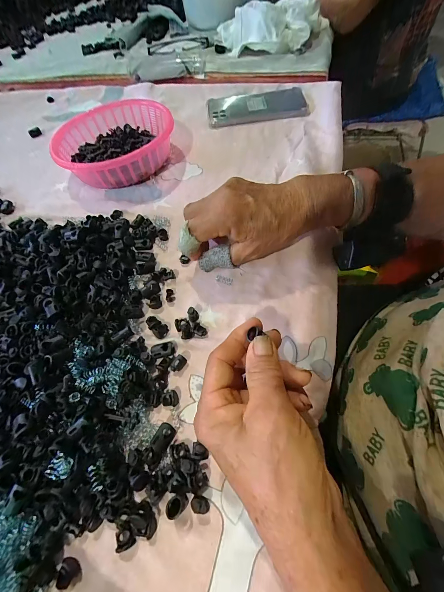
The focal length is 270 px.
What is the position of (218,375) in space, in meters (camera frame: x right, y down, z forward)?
(-0.003, 0.053, 0.180)

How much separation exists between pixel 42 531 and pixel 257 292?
0.811 feet

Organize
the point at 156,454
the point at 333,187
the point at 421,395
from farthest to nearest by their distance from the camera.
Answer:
the point at 333,187, the point at 156,454, the point at 421,395

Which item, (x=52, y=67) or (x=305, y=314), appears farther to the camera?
(x=52, y=67)

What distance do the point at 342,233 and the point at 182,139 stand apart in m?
0.320

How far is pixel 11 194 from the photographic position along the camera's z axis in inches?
16.19

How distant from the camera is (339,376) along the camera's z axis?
0.293m

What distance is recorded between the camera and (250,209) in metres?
0.237

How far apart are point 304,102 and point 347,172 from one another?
34.8 cm

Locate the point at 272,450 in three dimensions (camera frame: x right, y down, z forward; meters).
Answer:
(0.026, 0.078, 0.137)

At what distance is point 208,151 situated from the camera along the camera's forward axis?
1.379ft

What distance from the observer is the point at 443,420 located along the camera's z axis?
158 mm

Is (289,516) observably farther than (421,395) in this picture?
No

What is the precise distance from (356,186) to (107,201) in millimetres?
310

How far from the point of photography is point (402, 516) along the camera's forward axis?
189mm

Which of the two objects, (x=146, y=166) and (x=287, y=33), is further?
(x=287, y=33)

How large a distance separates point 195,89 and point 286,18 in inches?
15.24

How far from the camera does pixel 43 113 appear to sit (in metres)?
0.542

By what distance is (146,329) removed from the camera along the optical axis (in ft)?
0.880

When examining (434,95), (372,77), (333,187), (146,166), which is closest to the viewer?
(333,187)

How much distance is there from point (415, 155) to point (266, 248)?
48.36 inches

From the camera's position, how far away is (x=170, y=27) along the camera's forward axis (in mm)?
763

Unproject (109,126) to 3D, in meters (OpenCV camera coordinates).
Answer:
(-0.186, -0.281, 0.446)
